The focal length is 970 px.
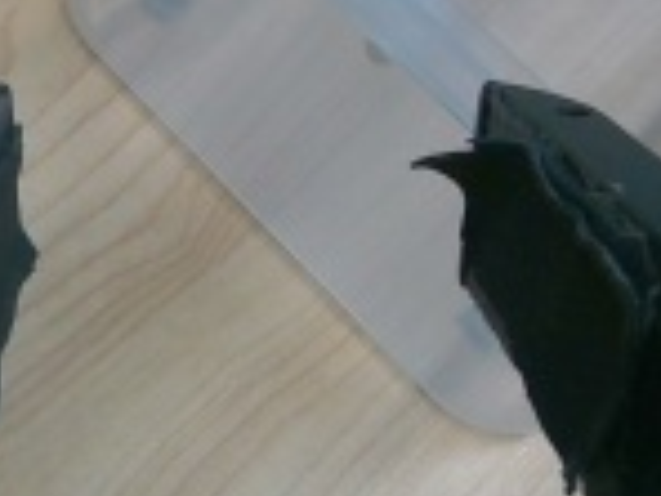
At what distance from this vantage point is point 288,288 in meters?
0.241

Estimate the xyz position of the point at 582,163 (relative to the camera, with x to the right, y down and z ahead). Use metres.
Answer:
(0.024, -0.008, 0.097)

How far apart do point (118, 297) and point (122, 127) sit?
0.045m

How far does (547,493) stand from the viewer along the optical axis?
246 millimetres

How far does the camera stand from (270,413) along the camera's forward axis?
229 millimetres

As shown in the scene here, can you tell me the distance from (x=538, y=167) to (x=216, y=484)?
0.142 m

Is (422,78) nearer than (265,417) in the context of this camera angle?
Yes

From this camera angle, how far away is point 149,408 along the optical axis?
220 millimetres

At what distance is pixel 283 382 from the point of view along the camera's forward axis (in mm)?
233

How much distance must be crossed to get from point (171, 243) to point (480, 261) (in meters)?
0.131

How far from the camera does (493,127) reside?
11.5 cm

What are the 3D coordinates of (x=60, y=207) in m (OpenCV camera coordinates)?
(-0.066, -0.010, 0.228)

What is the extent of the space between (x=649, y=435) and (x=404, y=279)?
0.162 meters

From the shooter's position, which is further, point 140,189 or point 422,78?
point 140,189

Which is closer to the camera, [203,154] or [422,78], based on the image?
[422,78]

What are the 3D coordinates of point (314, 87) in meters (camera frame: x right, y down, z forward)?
(-0.005, -0.040, 0.243)

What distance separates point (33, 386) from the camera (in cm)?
21.2

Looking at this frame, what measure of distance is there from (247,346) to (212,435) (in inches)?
0.90

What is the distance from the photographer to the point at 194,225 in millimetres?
238

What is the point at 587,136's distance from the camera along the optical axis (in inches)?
4.05

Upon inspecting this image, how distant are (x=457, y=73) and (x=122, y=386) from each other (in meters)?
0.110
